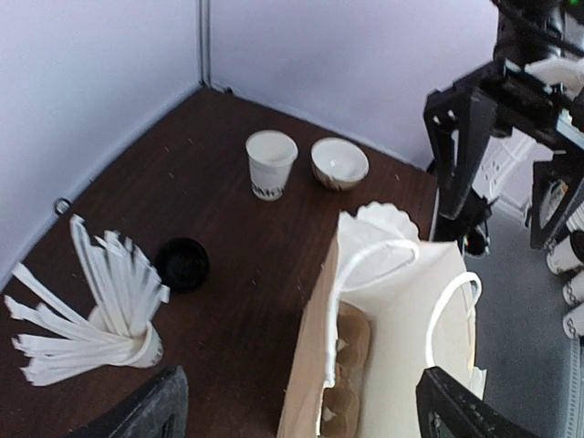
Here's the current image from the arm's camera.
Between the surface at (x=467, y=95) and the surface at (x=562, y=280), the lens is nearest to the surface at (x=467, y=95).
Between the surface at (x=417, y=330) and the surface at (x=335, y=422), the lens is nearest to the surface at (x=417, y=330).
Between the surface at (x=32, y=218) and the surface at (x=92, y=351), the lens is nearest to the surface at (x=92, y=351).
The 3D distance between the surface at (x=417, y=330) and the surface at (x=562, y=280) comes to sixty-three centimetres.
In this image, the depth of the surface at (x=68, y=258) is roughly forty-six centimetres.
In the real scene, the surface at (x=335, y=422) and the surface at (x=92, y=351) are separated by thirty-four centimetres, point to point.
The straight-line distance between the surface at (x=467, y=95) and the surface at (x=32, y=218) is seventy-one centimetres.
